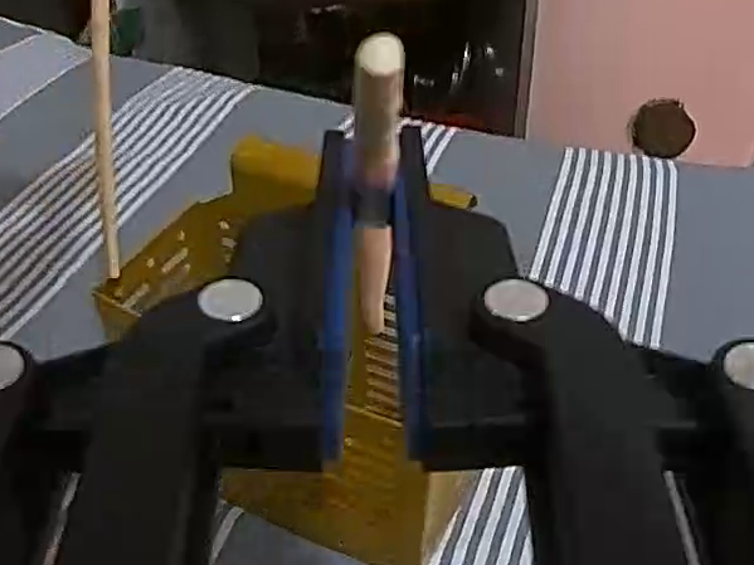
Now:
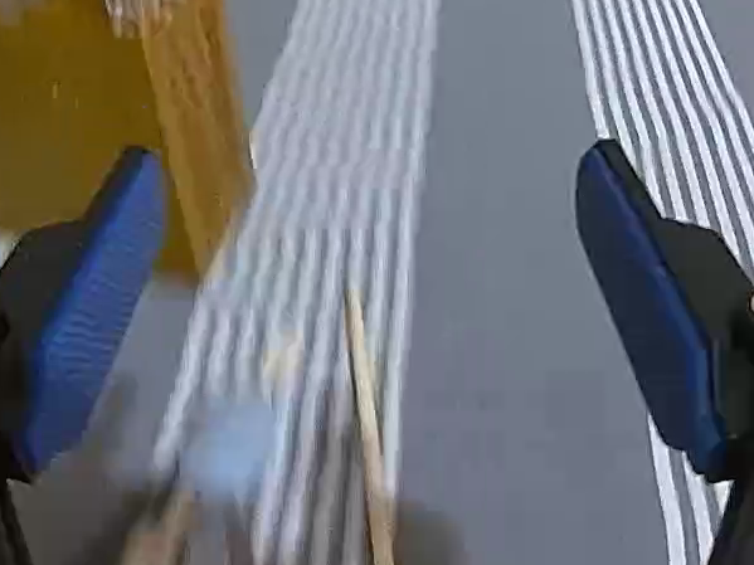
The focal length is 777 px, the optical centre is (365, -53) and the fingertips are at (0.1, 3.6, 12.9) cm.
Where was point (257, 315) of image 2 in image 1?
out of view
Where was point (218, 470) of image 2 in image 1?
out of view
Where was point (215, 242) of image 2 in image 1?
[436, 541]
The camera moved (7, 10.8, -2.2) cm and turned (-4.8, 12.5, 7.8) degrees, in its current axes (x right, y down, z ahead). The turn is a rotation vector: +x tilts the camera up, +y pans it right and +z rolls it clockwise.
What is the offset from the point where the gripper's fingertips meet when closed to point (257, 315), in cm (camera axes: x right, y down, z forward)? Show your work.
In image 1: out of view, so can't triangulate
Estimated depth ≈ 29.2 cm
Right of the camera ≈ -4.5 cm
Down from the camera ≈ 15.2 cm
From the fingertips = (right, down, depth) − fingertips = (-4.5, 15.2, 29.2) − (0.1, 3.6, 12.9) = (-4.6, 11.6, 16.3) cm
If I closed now, would that point be between the fingertips? no
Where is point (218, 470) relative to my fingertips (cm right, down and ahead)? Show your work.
In image 1: out of view, so can't triangulate
Estimated depth ≈ 22.5 cm
Right of the camera ≈ -5.2 cm
Down from the camera ≈ 18.5 cm
From the fingertips = (right, down, depth) − fingertips = (-5.2, 18.5, 22.5) − (0.1, 3.6, 12.9) = (-5.3, 14.9, 9.6) cm
If I closed now, would that point be between the fingertips? no
